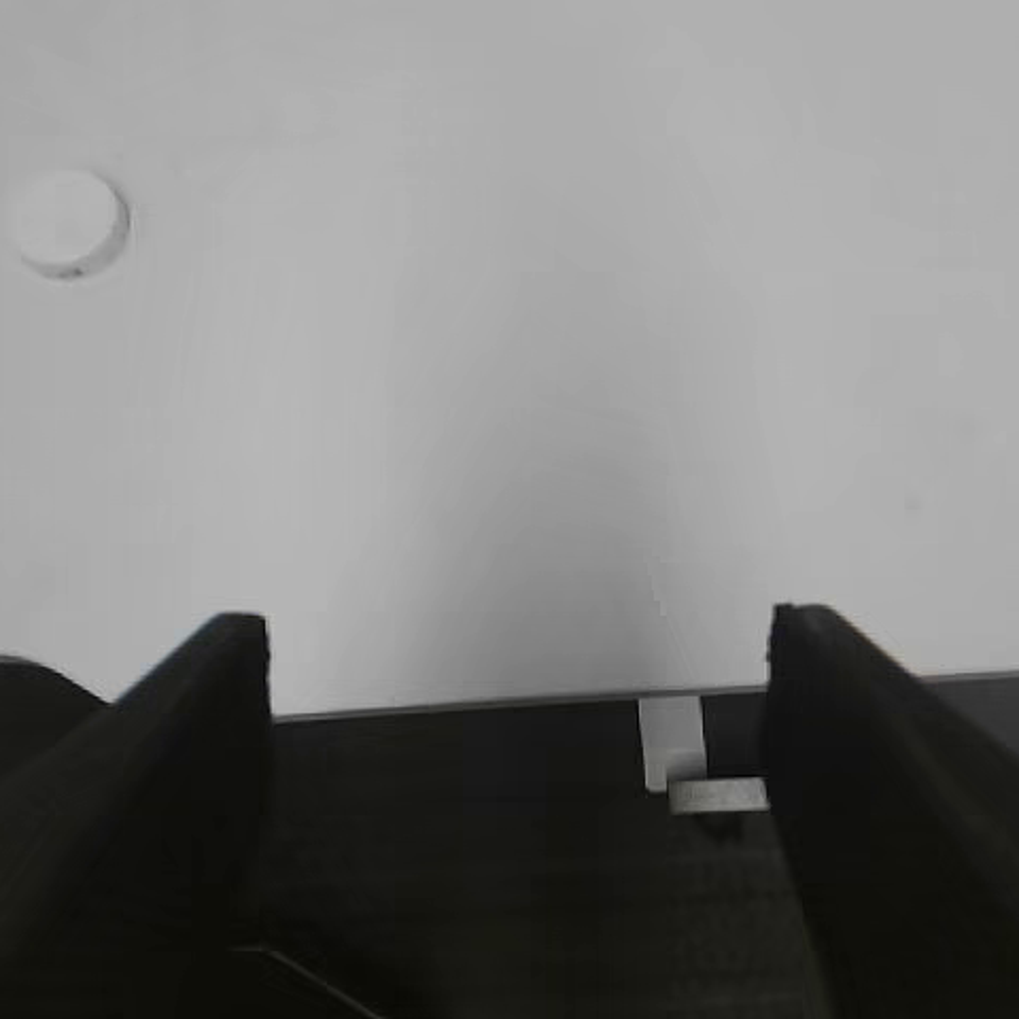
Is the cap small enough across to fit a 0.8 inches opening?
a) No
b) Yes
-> a)
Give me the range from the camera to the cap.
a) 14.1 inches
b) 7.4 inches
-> a)
